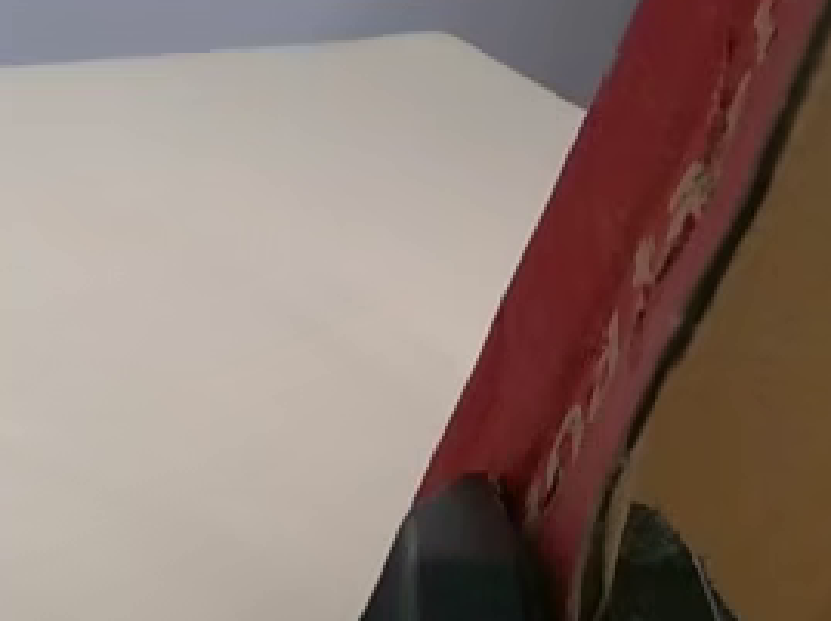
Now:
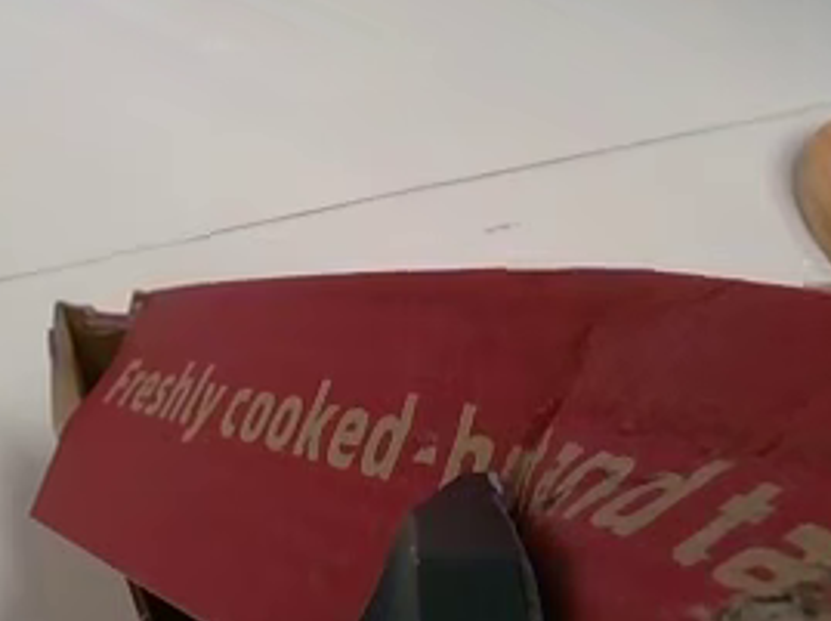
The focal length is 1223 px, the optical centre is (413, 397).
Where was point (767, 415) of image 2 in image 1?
on the gripper
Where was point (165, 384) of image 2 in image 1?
out of view
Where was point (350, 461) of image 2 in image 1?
out of view
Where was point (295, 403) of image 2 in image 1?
out of view
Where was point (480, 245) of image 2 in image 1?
out of view
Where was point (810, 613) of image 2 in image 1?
on the gripper
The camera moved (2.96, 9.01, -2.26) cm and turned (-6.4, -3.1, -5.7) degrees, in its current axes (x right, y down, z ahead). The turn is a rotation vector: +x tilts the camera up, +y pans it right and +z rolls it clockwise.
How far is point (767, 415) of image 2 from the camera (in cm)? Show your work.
In image 1: it moves with the camera, so can't triangulate
Estimated depth ≈ 7.6 cm
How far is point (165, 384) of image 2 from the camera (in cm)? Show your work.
In image 1: out of view, so can't triangulate
Estimated depth ≈ 16.4 cm
